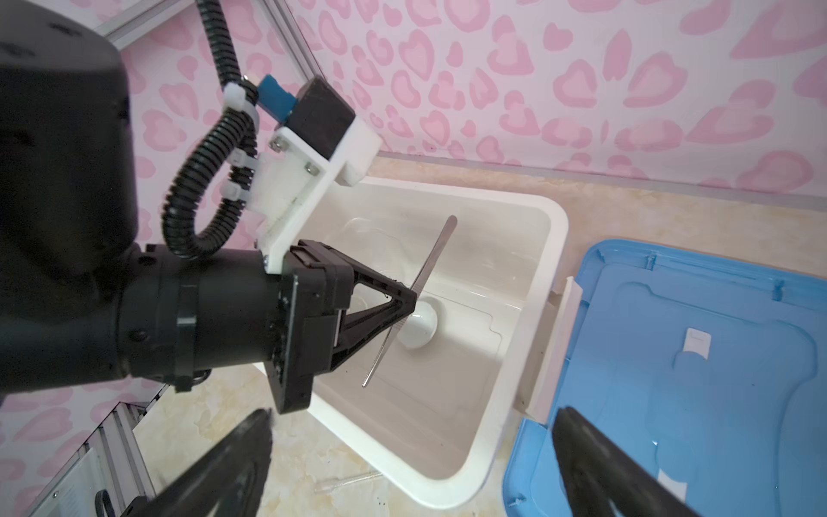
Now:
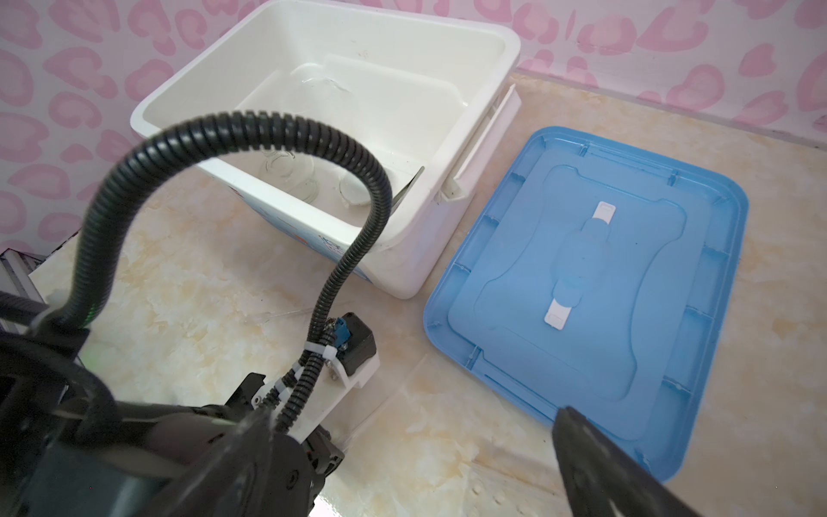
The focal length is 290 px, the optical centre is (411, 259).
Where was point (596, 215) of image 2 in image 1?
[687, 347]
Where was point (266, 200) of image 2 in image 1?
[335, 431]
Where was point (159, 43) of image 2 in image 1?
hidden
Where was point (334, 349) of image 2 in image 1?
moved
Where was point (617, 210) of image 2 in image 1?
[713, 338]
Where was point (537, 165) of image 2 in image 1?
[600, 284]
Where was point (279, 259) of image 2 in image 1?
hidden
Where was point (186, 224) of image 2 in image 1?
[258, 371]
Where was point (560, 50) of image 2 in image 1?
[597, 152]
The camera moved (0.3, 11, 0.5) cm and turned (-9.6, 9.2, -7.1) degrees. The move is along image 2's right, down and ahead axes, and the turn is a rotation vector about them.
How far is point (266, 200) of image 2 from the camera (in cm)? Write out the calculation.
Match in image 1: (335, 431)
Lens distortion: small, but non-square pixels can throw off triangulation
Estimated depth ≈ 20.6 cm
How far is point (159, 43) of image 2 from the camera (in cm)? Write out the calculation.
Match in image 1: hidden, so can't triangulate
Estimated depth ≈ 53.2 cm
